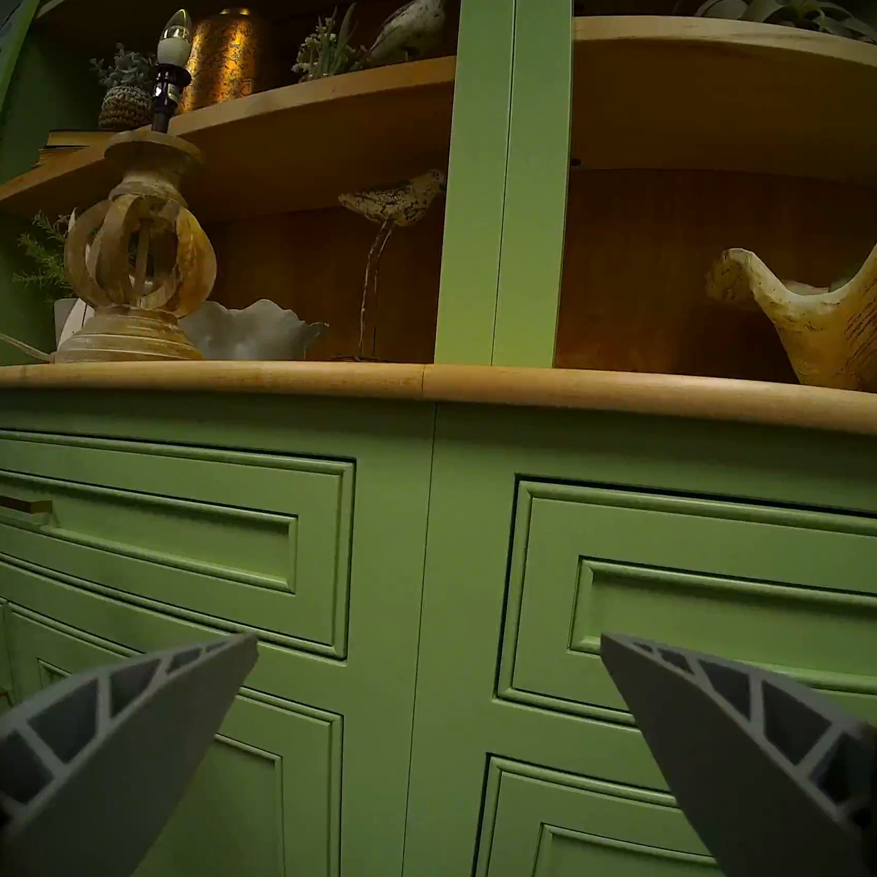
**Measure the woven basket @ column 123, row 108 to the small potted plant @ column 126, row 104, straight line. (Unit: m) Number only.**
0.008

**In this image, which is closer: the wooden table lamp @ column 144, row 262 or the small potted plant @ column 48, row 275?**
wooden table lamp

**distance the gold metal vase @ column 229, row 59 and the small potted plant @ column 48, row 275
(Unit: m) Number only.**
0.426

